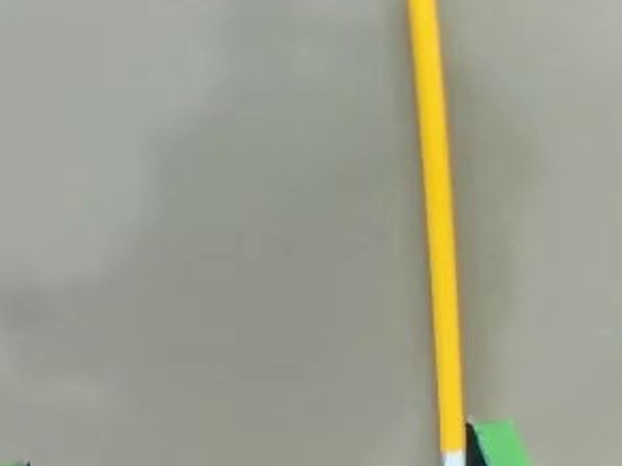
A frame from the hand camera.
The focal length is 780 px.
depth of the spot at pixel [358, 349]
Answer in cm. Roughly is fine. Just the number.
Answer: 24
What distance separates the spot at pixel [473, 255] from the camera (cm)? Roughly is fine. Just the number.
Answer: 24
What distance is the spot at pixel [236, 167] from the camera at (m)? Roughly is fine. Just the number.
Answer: 0.23
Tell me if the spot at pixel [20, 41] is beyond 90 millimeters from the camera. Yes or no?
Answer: yes
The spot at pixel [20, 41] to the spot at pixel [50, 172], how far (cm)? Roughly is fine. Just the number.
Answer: 4
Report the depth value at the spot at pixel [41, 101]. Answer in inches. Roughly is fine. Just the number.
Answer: 9
